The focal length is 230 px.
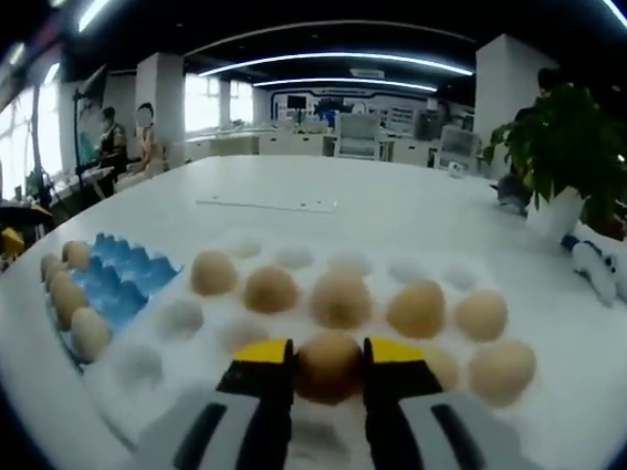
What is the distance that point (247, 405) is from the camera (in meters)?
0.053

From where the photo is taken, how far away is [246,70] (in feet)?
16.366

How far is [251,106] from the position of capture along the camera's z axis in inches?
232.50

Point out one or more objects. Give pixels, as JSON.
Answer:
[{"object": "potted green plant", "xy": [558, 157]}]

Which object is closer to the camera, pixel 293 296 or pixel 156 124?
pixel 293 296

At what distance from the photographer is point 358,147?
7.595 feet

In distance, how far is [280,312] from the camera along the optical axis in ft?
0.492

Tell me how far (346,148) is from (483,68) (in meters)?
2.616

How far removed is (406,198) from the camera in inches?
18.67

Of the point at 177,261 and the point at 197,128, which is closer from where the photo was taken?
the point at 177,261

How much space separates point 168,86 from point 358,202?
14.892ft

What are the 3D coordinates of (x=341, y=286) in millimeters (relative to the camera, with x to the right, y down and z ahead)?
(18, 34, 148)

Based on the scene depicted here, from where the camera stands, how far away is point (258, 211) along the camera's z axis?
1.298 feet

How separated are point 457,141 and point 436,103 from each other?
4472mm

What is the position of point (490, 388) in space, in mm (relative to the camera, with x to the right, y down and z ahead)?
(91, 83, 75)

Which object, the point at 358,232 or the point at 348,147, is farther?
the point at 348,147

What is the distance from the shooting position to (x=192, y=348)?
0.118m

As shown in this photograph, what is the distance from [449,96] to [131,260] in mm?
7172
